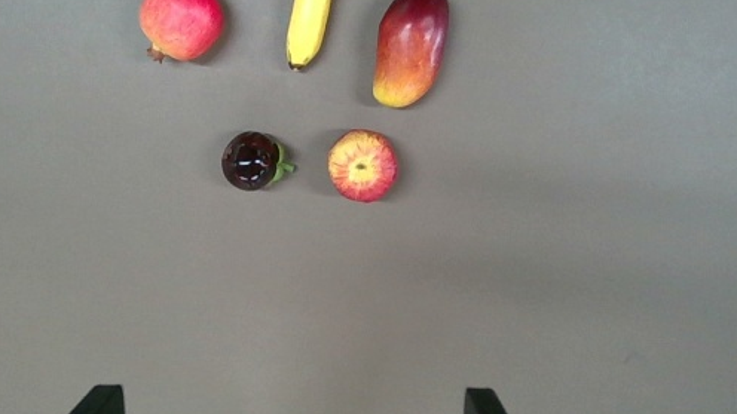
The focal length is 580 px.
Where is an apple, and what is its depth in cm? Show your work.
Position in the image: (363, 166)
Edges: (327, 165), (397, 165)
Span in pixels = 397 - 327 = 70 px
Real span ~ 7.0 cm
Depth = focal length * real span / span in pixels = 580 * 7.0 / 70 = 58.0 cm
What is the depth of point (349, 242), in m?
0.655
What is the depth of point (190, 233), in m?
0.663
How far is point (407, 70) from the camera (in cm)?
56.0
